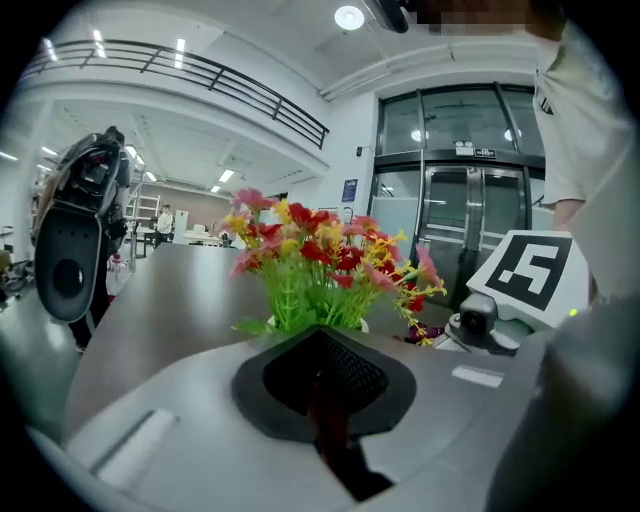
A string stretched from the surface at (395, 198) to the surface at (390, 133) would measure 1.52m.
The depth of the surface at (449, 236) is 1.87m.
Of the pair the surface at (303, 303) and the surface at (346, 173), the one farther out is the surface at (346, 173).
